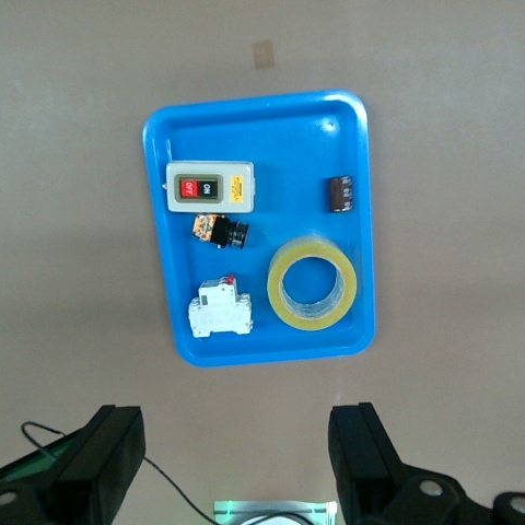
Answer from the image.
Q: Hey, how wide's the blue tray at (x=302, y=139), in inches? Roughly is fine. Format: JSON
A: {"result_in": 10}
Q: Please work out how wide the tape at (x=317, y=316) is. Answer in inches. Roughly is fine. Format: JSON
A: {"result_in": 5}
